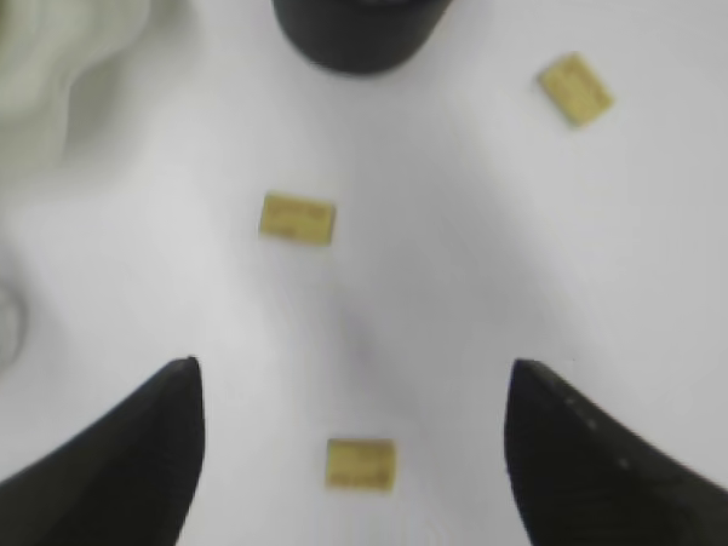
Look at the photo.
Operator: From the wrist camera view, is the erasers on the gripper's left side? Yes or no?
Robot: yes
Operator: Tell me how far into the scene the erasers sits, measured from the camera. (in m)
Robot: around 0.270 m
